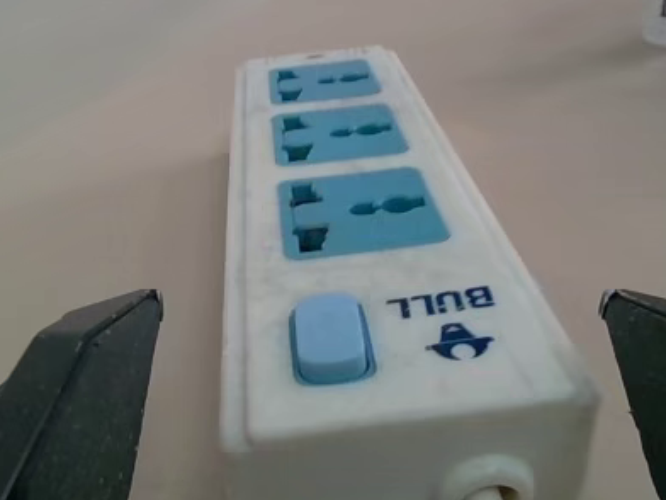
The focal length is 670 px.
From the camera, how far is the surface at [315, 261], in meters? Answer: 0.118
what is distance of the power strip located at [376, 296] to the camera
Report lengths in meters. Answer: 0.107
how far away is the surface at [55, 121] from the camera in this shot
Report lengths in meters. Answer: 0.280
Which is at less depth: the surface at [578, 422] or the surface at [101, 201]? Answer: surface at [578, 422]
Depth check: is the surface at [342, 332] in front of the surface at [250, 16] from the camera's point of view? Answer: yes
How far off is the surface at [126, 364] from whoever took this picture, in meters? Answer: 0.093
